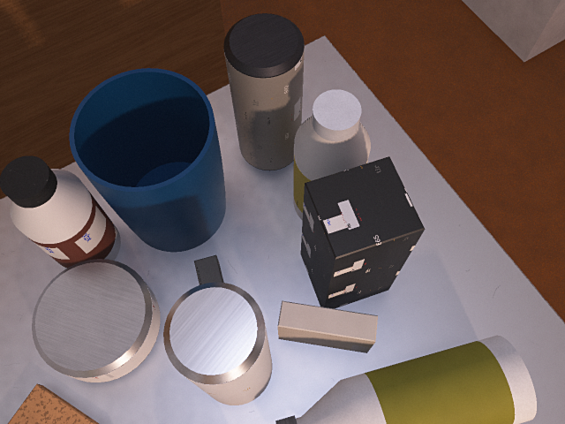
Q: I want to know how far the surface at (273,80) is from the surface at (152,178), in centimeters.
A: roughly 16 centimetres
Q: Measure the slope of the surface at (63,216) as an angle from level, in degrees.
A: roughly 62°
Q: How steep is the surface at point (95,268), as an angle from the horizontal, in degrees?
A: roughly 0°
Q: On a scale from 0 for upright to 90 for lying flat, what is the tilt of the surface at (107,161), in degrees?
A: roughly 2°
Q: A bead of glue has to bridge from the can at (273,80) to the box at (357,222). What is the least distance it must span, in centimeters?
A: roughly 8 centimetres
